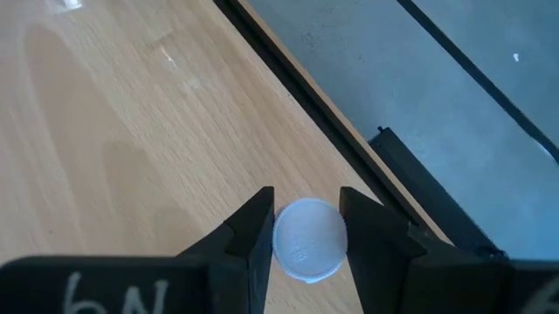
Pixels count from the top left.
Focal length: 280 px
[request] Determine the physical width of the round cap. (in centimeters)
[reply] Around 2.5 centimetres, I'd say.
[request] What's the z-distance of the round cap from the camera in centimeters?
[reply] 9.0 centimetres, roughly.
